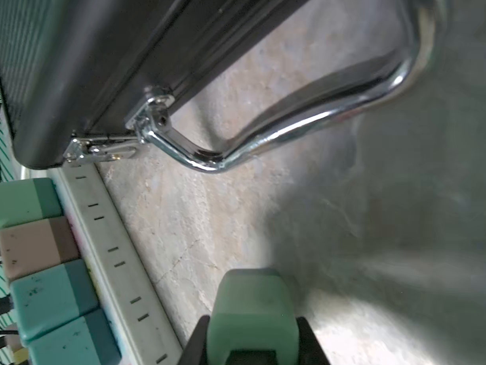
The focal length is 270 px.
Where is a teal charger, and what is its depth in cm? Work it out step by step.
Position in the image: (54, 296)
Edge pixels: (41, 271), (61, 325)
Size in pixels = √((61 − 41)² + (325 − 271)²) = 58 px
Real size ≈ 4.0 cm
Distance from the camera = focal length × real size / size in pixels = 270 × 4.0 / 58 = 18.6 cm
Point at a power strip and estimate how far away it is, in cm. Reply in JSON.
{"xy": [149, 345], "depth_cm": 18.3}
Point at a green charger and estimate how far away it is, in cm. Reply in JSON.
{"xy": [19, 201], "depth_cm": 22.0}
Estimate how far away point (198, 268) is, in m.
0.163
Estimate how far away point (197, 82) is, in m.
0.117
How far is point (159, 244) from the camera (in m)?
0.191
